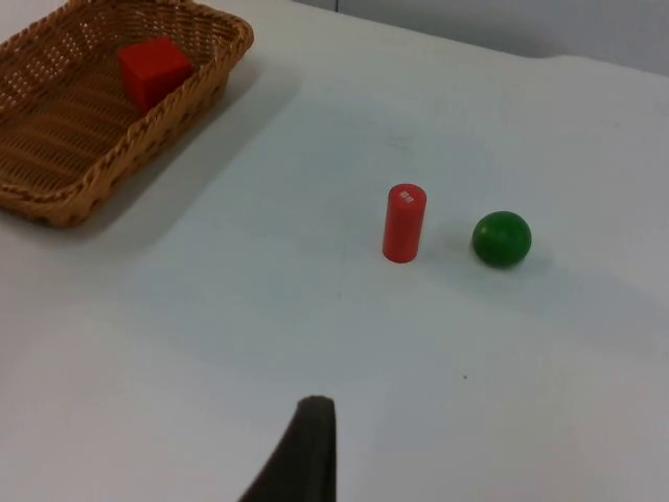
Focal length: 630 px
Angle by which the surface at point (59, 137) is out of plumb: 88 degrees
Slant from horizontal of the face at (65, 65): 70 degrees
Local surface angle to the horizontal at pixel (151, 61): 2 degrees
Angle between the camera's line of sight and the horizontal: 48 degrees
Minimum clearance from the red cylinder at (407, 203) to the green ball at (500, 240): 42 millimetres
